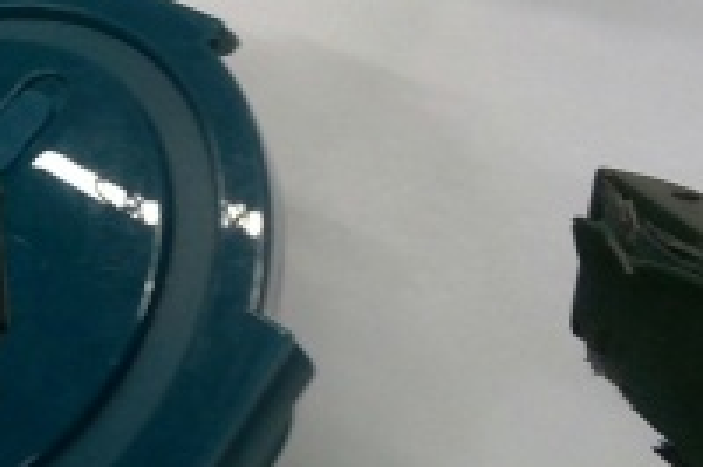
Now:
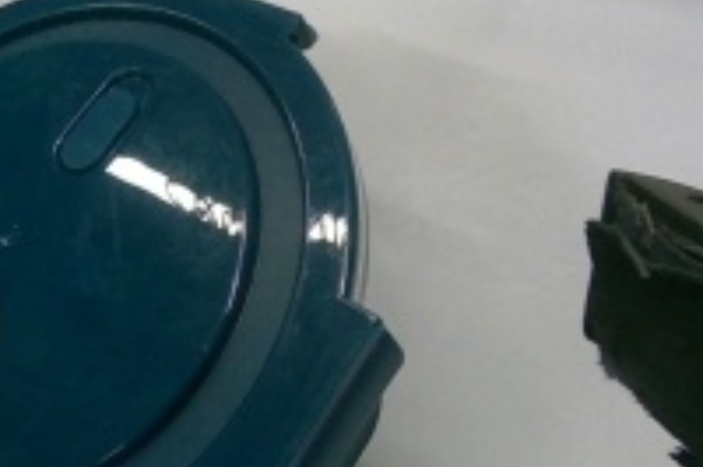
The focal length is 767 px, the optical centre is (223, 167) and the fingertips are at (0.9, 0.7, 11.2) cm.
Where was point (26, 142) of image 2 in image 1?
out of view
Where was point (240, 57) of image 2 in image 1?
[159, 62]
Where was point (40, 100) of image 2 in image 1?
out of view
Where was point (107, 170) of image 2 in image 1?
[19, 174]
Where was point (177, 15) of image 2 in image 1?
[96, 17]
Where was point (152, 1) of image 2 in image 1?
[71, 2]
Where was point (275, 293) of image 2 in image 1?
[187, 302]
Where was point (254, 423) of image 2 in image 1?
[161, 438]
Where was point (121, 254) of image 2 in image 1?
[31, 261]
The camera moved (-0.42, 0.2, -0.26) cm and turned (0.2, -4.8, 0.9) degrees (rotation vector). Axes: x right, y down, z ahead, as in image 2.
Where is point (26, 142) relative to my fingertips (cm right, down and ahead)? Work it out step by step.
Same point in image 1: out of view, so can't triangulate
Estimated depth: about 17.7 cm
Right of the camera = (x - centre x) * depth / focal length = (26 - 223) * 17.7 / 767 = -4.5 cm
Down from the camera = (y - centre y) * depth / focal length = (142 - 167) * 17.7 / 767 = -0.6 cm
From the fingertips = (right, down, depth) - fingertips = (-4.5, -0.6, 17.7) - (0.9, 0.7, 11.2) = (-5.4, -1.3, 6.5) cm
Is that point where the fingertips would close? no
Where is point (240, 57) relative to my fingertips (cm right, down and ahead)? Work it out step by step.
Same point in image 1: (159, 62)
Lens distortion: small
With the camera's turn undone = (159, 62) rotated by (-0.2, 4.8, -0.9) degrees = (222, 66)
Shift in x = 222 - 240 = -18 px
Pixels from centre = 222 - 223 = -1 px
Depth = (focal length * move right - pixels from centre * move ahead) / shift = (767 * (-0.42) - (-1) * (-0.26)) / (-18) = (-322.14 - 0.26) / (-18) = -322.4 / (-18) = 17.9 cm
Right of the camera = (x - centre x) * depth / focal length = (240 - 223) * 17.9 / 767 = 0.4 cm
Down from the camera = (y - centre y) * depth / focal length = (57 - 167) * 17.9 / 767 = -2.6 cm
From the fingertips = (right, down, depth) - fingertips = (0.4, -2.6, 17.9) - (0.9, 0.7, 11.2) = (-0.5, -3.3, 6.7) cm
Is that point where the fingertips would close? no
